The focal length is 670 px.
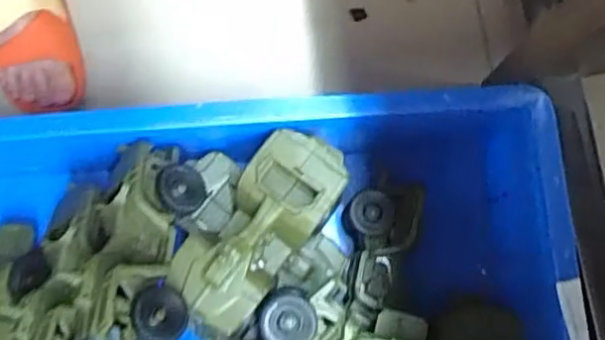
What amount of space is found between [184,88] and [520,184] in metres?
0.357

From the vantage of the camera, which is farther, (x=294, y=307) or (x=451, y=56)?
(x=451, y=56)

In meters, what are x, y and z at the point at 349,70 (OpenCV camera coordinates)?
(0.050, -0.105, 0.707)

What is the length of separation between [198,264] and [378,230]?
6.85 inches

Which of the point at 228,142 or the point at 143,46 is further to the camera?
the point at 143,46

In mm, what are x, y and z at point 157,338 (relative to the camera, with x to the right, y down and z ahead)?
(-109, 126, 498)

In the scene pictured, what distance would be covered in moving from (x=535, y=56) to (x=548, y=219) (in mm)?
143

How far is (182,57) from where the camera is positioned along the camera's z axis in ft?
2.388

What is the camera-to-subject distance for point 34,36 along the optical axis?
0.656 meters

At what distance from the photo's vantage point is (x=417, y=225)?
61.5 centimetres

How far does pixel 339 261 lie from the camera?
0.615 meters

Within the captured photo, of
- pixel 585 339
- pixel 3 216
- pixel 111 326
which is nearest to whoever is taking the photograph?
pixel 111 326

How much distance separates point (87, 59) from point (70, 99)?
0.052 meters

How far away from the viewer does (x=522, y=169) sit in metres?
0.593

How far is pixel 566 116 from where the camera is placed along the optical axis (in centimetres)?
58.0

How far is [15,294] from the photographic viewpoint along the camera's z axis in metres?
0.579

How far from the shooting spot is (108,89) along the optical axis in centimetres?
70.4

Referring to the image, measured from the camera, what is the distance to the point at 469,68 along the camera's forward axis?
0.717 meters

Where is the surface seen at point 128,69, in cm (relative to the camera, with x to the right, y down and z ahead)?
(-18.8, -10.8, 71.6)

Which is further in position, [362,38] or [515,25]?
[362,38]

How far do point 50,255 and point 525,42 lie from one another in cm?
46.8

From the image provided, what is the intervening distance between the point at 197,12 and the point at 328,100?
0.249 metres

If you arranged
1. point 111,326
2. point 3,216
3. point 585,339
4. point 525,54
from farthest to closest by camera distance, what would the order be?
point 3,216 > point 525,54 > point 585,339 > point 111,326
